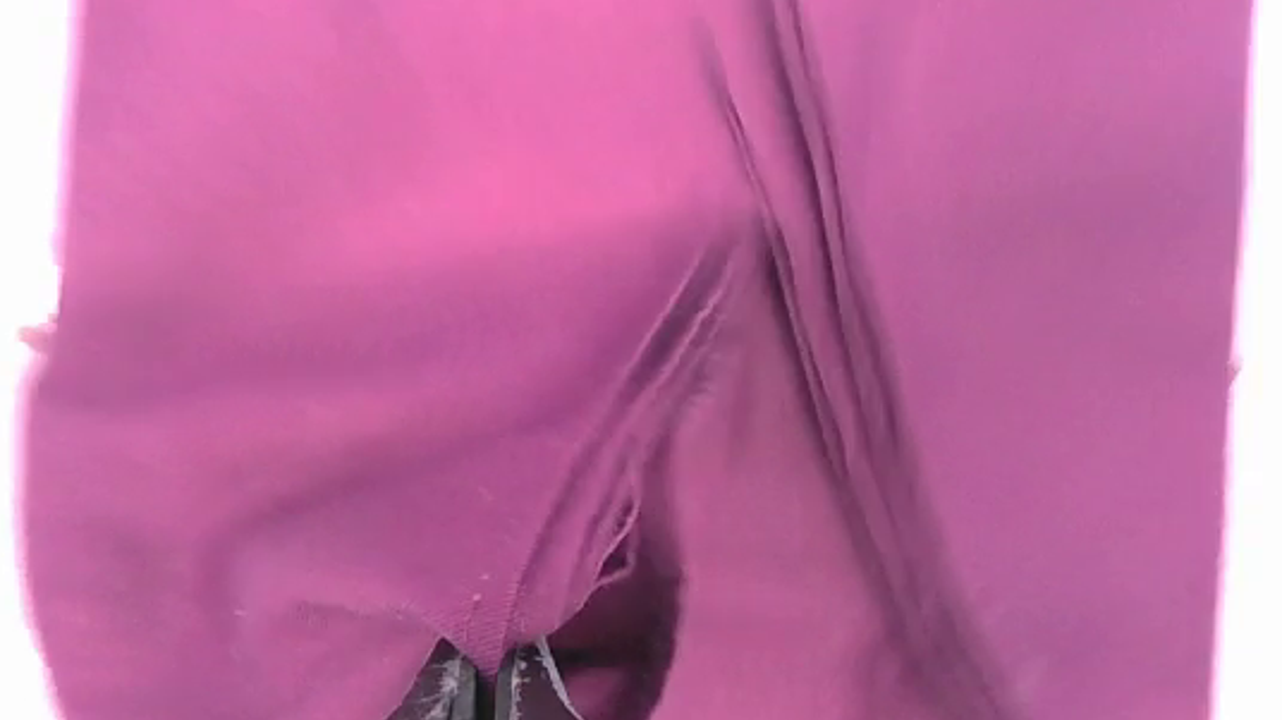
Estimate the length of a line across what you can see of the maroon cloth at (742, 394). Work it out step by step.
Actual span: about 28.7 cm
Opposite edges: (49, 361), (1222, 418)
Span in pixels = sqrt((1222 - 49)^2 + (418 - 361)^2) = 1174 px
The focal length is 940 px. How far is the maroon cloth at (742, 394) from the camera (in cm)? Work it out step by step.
Distance = focal length * actual span / span in pixels = 940 * 28.7 / 1174 = 23.0 cm
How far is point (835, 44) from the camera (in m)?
0.203
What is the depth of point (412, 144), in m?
0.207
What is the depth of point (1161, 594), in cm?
23.8
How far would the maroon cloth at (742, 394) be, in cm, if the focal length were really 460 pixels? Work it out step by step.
Distance = focal length * actual span / span in pixels = 460 * 28.7 / 1174 = 11.2 cm
